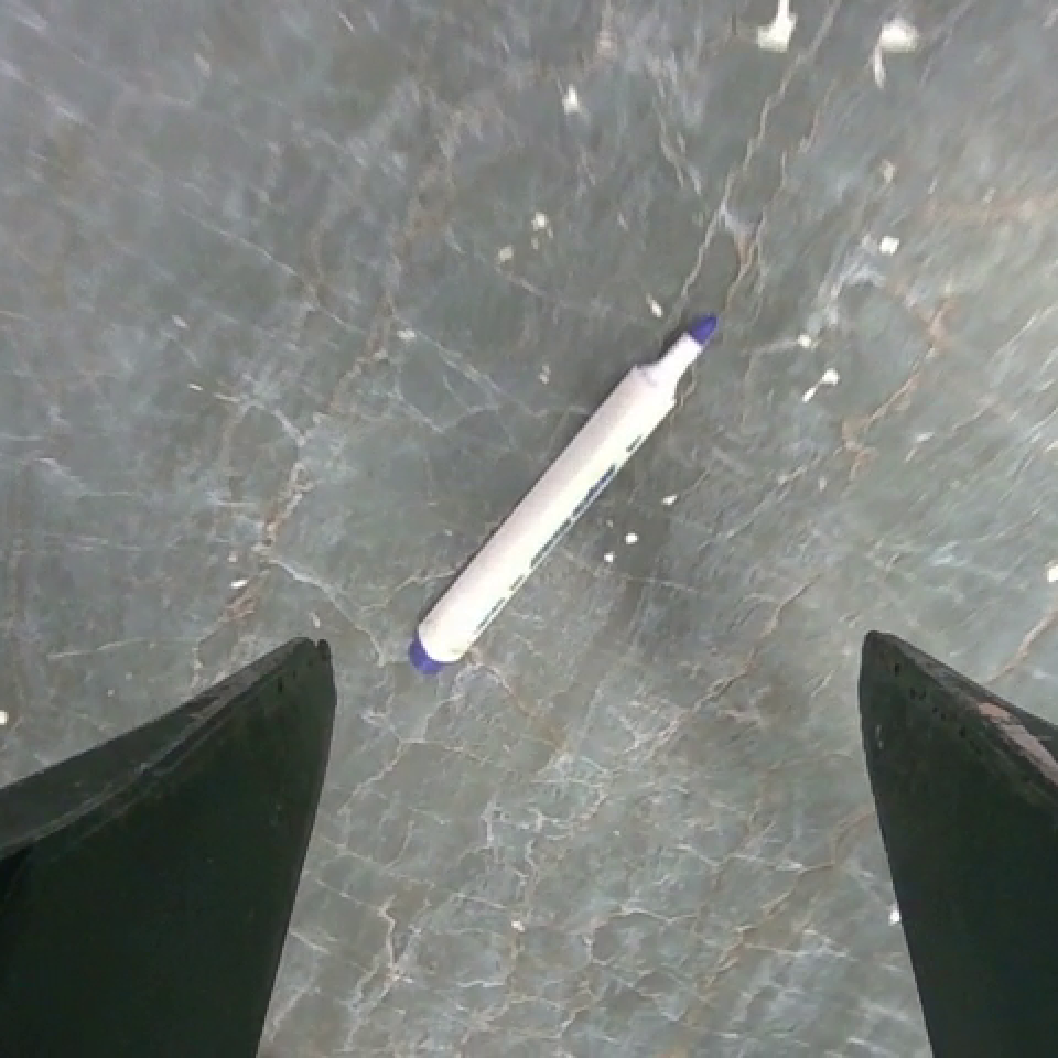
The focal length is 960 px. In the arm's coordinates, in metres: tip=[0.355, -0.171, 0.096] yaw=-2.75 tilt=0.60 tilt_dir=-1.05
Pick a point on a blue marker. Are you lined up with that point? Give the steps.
Blue marker: pixel (640, 402)
Spot straight below the gripper: (627, 506)
Gap right in the image: about 0.003 m
Gap up in the image: about 0.027 m
Image right, in the arm's axes = (cos(yaw), sin(yaw)) = (cos(-2.75), sin(-2.75)) = (-0.924, -0.382)
Image up, in the arm's axes = (-sin(yaw), cos(yaw)) = (0.382, -0.924)
Move = gap right * image right + gap up * image up = 0.003 * (-0.924, -0.382) + 0.027 * (0.382, -0.924) = (0.008, -0.026) m
New position = tip + move = (0.355, -0.171) + (0.008, -0.026) = (0.363, -0.197) m
Length of the move = sqrt(0.008^2 + (-0.026)^2) = 0.027 m
Lined up (within 0.02 m)? 0.027 >= 0.02, so no
